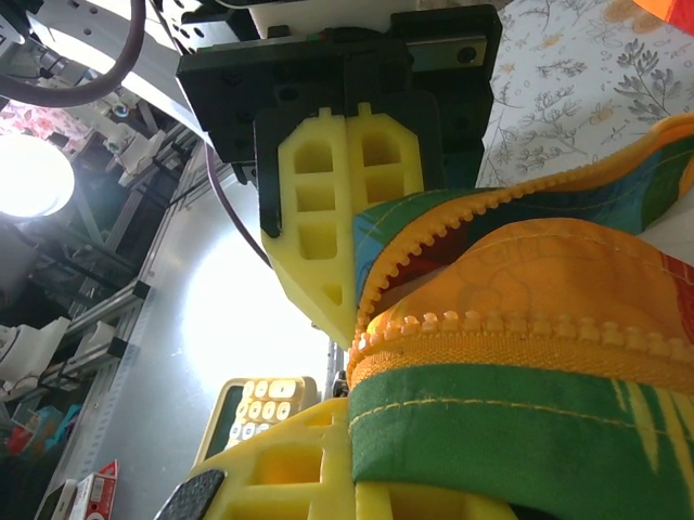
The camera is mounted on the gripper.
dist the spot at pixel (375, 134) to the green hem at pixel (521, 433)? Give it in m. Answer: roughly 0.086 meters
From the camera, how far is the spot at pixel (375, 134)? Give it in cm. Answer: Its depth is about 11.7 centimeters.
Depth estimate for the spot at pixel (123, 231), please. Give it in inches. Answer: Roughly 138.8 inches.
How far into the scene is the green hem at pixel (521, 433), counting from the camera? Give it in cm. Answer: Somewhere near 5.5 centimeters.
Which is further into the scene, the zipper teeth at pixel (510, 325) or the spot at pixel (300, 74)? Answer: That would be the spot at pixel (300, 74).
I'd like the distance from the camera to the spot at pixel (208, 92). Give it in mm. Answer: Around 131 millimeters.
